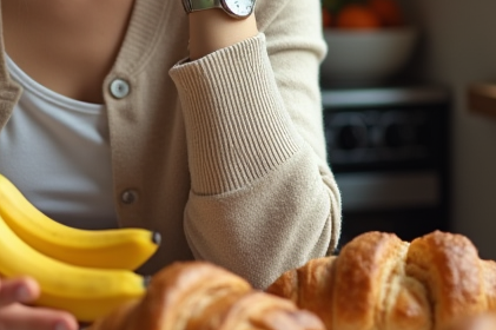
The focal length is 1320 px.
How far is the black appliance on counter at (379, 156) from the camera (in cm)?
276.8
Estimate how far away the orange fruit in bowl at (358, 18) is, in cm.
284.8
